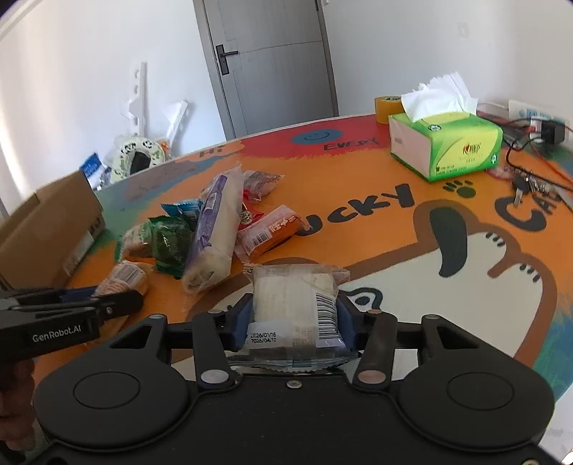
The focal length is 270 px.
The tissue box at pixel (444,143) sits 9.5 in from the camera.
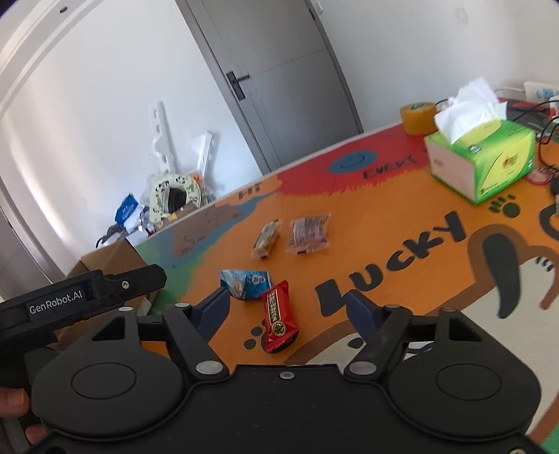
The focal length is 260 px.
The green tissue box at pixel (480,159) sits 8.0 in from the camera.
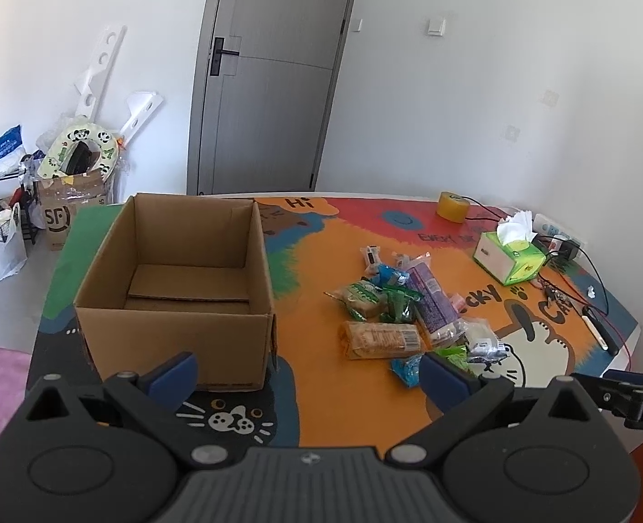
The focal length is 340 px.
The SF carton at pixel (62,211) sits 52.6 in from the camera.
